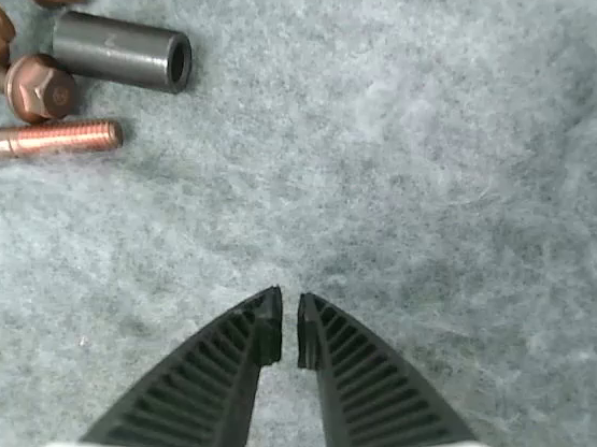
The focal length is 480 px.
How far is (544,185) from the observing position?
0.447ft

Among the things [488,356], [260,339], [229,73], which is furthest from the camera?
[229,73]

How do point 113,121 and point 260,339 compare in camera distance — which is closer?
point 260,339

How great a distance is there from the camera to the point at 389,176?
14.2 centimetres

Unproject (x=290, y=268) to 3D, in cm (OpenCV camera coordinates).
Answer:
(-0.2, 1.3, 14.1)

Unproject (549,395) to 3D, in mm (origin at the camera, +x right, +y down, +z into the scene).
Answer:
(68, 47, 128)

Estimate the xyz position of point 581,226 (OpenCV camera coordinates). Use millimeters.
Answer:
(80, 1, 133)

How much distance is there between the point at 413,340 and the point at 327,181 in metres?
0.052

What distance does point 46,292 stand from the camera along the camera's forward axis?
0.148 meters

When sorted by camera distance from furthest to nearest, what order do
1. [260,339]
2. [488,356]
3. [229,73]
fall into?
[229,73] > [488,356] > [260,339]

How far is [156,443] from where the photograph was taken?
8.1 centimetres

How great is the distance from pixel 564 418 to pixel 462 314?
0.125 feet

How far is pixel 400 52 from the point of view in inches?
5.77

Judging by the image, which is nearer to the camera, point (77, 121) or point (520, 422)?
point (520, 422)

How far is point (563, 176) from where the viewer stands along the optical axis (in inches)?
5.35

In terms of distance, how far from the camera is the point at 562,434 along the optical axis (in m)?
0.127

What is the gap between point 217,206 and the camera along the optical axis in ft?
0.480

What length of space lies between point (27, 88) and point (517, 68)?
14.3 cm

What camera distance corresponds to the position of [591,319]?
13.0cm

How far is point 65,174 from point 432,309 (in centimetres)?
11.7

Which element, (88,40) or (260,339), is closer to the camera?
(260,339)

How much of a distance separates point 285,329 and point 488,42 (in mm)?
105

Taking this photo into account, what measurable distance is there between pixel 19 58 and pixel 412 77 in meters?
0.125
